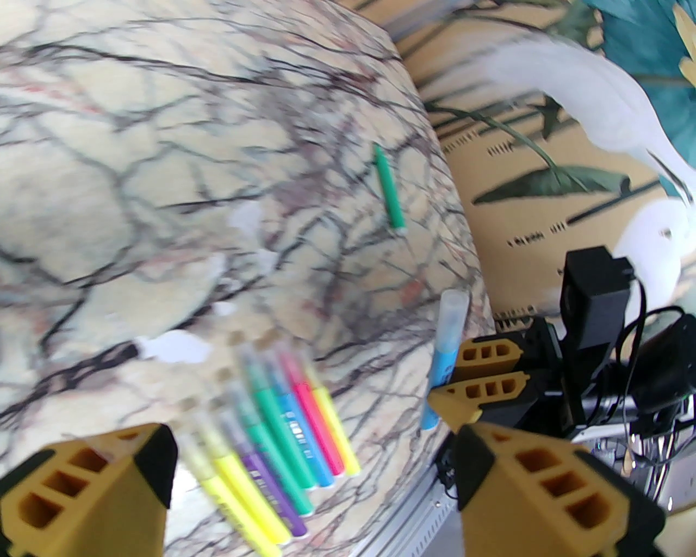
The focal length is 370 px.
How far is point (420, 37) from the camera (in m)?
0.659
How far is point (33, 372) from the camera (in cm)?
14.2
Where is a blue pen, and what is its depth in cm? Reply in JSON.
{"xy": [296, 420], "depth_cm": 24.9}
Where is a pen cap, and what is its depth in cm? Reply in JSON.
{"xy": [453, 300], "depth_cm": 18.1}
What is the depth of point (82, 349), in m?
0.168
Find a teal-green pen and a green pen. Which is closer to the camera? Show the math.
Teal-green pen: pixel (380, 159), depth ≈ 43.6 cm
Green pen: pixel (242, 407), depth ≈ 22.6 cm
Depths: 22.6 < 43.6
Closer to the camera: green pen
